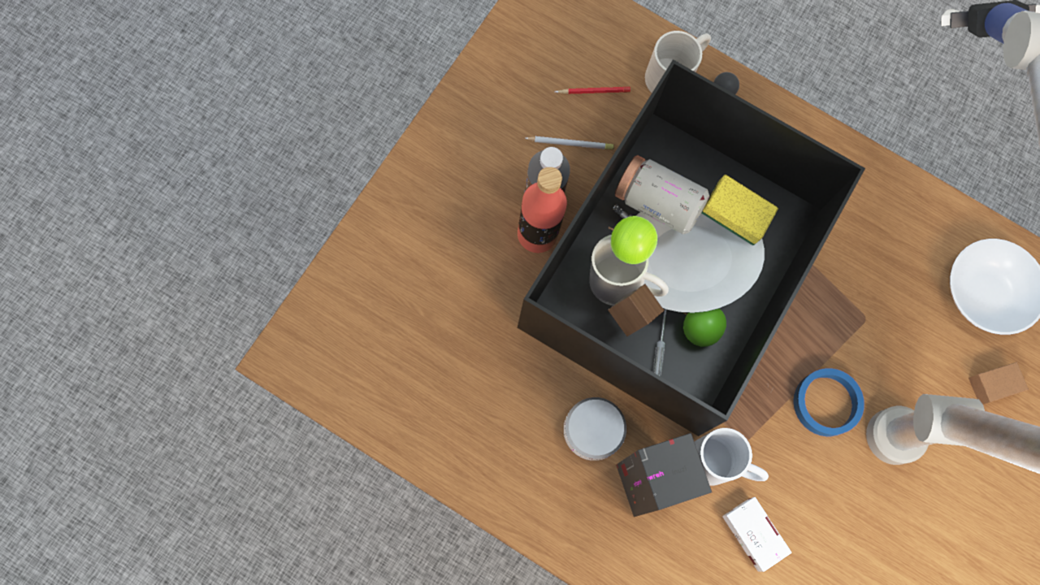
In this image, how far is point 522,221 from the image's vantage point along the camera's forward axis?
145.7cm

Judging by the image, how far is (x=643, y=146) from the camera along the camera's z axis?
1594 mm

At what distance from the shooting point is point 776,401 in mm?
1508

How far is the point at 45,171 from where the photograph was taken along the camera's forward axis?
2.444m

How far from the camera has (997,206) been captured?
8.350 feet

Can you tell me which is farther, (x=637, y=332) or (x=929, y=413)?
(x=637, y=332)

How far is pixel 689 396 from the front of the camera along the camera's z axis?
133.1 centimetres

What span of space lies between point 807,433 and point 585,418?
1.061 ft

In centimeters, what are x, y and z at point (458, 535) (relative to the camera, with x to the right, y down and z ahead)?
(-13.3, 52.9, 228.6)

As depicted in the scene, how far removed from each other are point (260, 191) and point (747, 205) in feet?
4.412

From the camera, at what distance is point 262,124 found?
250.0 centimetres

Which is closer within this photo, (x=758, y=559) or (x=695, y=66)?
(x=758, y=559)

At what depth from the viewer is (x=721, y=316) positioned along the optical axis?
1.476 meters

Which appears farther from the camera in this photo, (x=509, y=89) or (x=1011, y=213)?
(x=1011, y=213)

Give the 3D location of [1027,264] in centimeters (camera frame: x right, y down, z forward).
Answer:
(74.7, -4.1, 154.9)

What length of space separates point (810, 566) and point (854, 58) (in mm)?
1578

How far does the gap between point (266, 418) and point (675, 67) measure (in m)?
1.310
